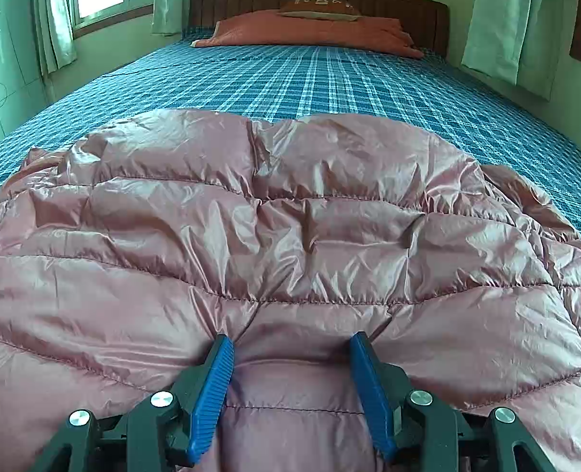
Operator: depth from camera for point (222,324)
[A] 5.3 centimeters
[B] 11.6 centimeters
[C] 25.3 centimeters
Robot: [B]
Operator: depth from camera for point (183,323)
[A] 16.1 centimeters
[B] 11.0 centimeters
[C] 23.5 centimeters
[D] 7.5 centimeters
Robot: [B]
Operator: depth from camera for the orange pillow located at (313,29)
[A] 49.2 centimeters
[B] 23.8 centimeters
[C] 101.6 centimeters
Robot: [C]
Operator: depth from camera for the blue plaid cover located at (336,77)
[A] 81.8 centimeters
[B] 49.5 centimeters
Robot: [B]
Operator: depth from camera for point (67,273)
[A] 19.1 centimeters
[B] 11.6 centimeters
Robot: [B]
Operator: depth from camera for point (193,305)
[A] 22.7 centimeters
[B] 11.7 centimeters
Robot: [B]
